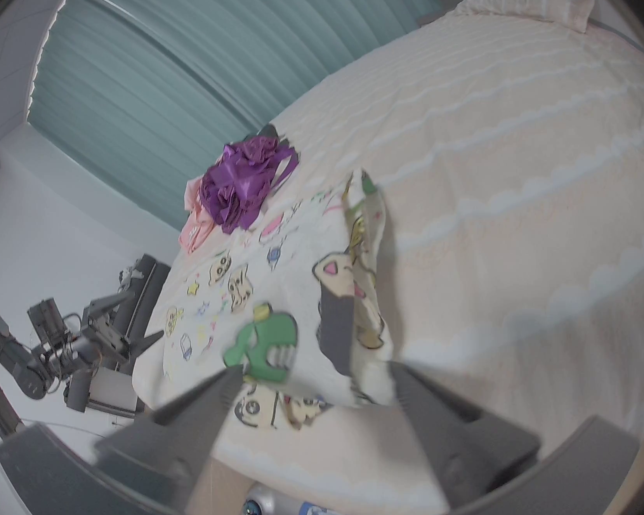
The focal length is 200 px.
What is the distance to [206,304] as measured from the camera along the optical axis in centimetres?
19.6

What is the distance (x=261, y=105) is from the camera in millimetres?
1200

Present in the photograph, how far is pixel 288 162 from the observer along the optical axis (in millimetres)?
346

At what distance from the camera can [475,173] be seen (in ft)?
0.407

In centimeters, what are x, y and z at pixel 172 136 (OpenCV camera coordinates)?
(-121.4, -101.8, 124.6)

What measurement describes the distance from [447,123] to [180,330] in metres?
0.382

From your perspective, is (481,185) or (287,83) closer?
(481,185)

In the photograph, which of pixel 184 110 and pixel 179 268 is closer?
pixel 179 268

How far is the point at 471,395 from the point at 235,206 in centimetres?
41.7

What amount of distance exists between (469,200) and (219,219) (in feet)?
1.306

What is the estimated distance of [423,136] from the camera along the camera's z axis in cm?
18.0

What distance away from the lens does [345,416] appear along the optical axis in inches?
3.79

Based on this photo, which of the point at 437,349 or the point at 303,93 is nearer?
the point at 437,349

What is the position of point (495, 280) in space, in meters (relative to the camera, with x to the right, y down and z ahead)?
(0.093, 0.011, 0.087)

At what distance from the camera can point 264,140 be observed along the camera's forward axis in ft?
1.277

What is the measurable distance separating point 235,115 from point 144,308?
73.23 inches

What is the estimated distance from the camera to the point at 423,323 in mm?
100

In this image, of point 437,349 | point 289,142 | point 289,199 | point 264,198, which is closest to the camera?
point 437,349

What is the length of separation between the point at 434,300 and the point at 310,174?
24.8cm

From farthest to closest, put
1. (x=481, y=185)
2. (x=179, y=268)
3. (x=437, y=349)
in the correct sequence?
(x=179, y=268) → (x=481, y=185) → (x=437, y=349)

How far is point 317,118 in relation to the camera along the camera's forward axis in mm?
452

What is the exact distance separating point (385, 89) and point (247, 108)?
1340mm

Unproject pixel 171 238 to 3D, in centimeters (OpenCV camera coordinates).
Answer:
(-170.2, -23.5, 192.7)
